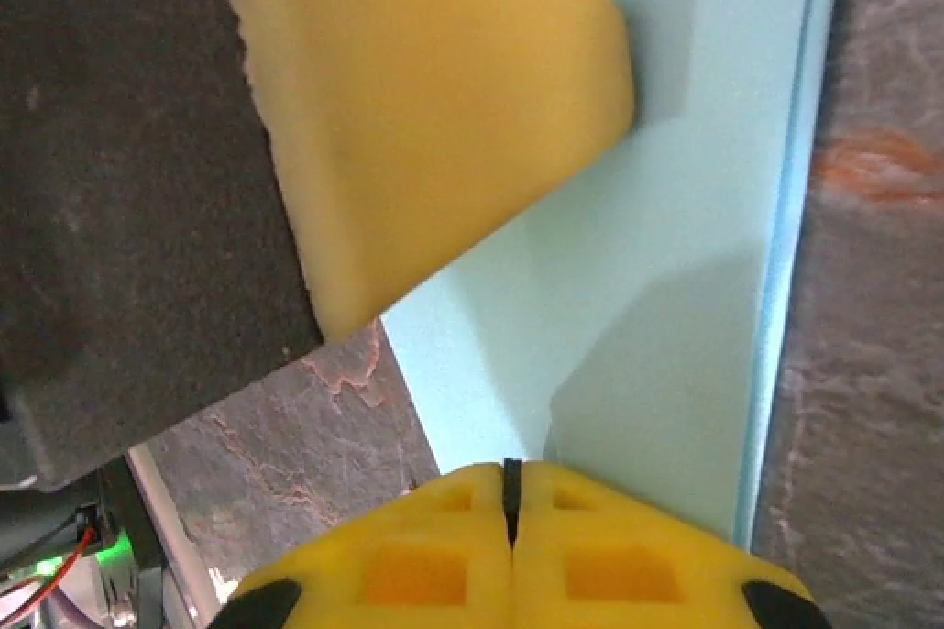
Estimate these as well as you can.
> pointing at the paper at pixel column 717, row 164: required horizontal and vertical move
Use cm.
right by 1.9; up by 4.8
